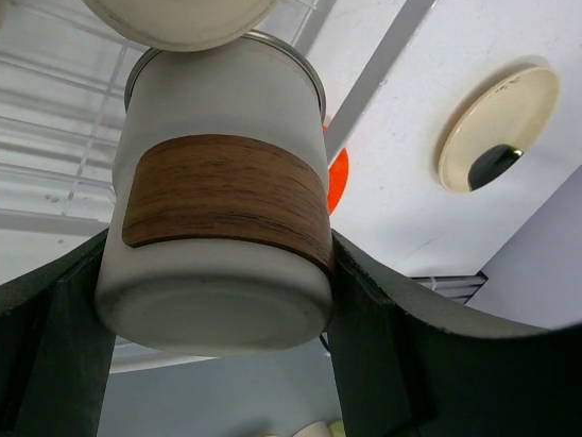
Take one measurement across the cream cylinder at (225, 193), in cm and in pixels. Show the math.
True size ≈ 6.0 cm
Edge pixels: (115, 188), (325, 199)
Size in pixels = sqrt((325 - 115)^2 + (199 - 188)^2) = 210 px
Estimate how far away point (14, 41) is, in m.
0.209
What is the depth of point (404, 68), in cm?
33.7
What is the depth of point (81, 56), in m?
0.227
